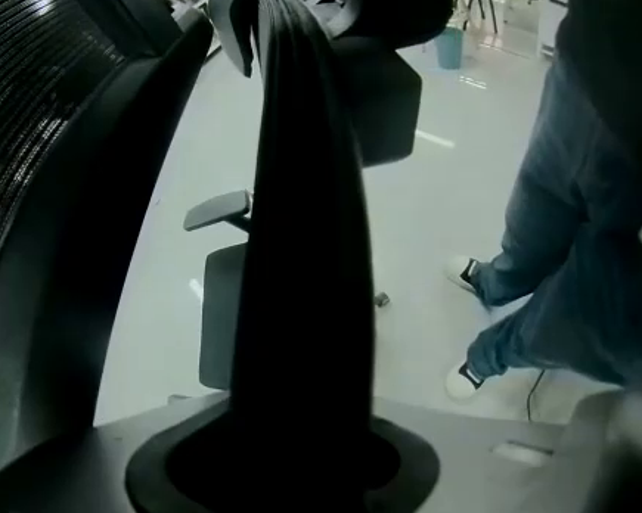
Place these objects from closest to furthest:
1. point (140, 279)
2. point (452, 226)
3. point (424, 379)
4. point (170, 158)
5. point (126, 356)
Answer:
1. point (424, 379)
2. point (452, 226)
3. point (126, 356)
4. point (140, 279)
5. point (170, 158)

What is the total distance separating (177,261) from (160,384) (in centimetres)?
92.6

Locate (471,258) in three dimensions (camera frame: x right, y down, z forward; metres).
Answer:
(0.639, -0.001, 0.899)

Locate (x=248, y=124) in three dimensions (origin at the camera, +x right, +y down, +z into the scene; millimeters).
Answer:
(-615, -1241, 1851)

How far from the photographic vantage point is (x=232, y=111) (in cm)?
206.1

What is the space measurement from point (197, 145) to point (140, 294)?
65.22 inches

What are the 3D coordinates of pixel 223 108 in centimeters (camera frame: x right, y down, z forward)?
(-102.2, -173.2, 216.1)

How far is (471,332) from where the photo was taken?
2.728 feet

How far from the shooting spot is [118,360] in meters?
1.304

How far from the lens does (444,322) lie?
875 mm

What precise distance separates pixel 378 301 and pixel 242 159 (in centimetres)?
148.7

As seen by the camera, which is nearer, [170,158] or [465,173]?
[465,173]

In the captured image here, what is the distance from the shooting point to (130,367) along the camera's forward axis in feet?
4.058

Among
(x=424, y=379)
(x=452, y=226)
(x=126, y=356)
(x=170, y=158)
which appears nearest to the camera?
(x=424, y=379)

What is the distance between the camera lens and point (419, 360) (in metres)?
0.852

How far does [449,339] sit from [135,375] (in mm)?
2061

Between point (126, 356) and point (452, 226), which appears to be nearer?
point (452, 226)

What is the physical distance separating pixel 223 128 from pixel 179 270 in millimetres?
1517

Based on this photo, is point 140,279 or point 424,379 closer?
point 424,379

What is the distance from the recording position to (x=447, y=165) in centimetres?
108.6

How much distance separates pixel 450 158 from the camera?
1.094m

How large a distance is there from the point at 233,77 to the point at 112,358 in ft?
11.992

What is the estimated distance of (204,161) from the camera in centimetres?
186.5
